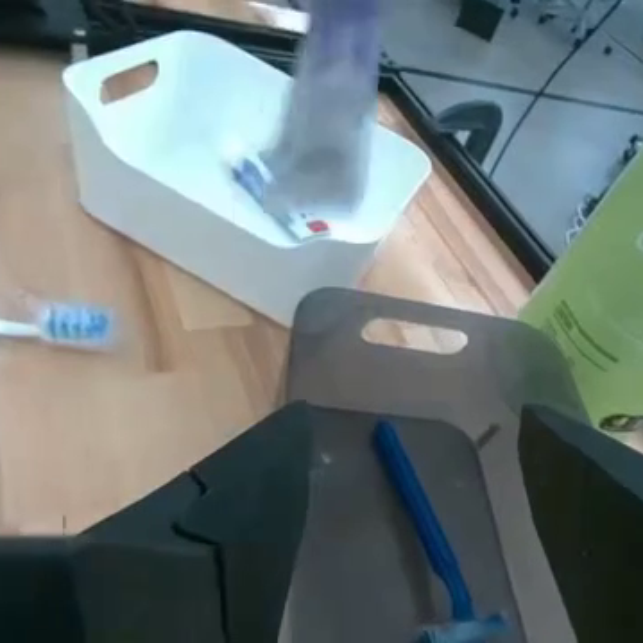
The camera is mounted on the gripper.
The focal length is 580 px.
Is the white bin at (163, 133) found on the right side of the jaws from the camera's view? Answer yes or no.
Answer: No.
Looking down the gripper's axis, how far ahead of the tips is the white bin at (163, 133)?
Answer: 335 mm or so.
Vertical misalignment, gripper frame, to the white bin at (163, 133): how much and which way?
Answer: 38 mm up in the wrist view.
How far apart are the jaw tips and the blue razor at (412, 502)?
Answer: approx 187 mm
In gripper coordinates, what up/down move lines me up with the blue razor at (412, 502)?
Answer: Go 125 mm down.
